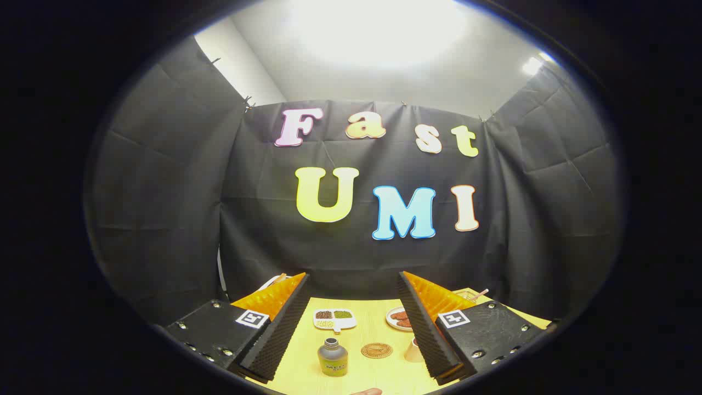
the plate at pixel (399, 319) z distance from camera: 48 cm
the divided dish at pixel (334, 319) to the plate at pixel (399, 319) dist: 22 cm
further back: pixel (255, 303) or the divided dish at pixel (334, 319): the divided dish at pixel (334, 319)
